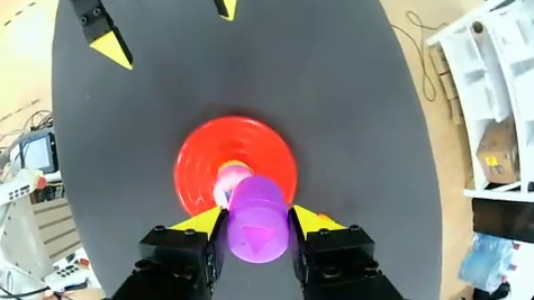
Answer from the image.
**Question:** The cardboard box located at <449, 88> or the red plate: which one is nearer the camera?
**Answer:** The red plate

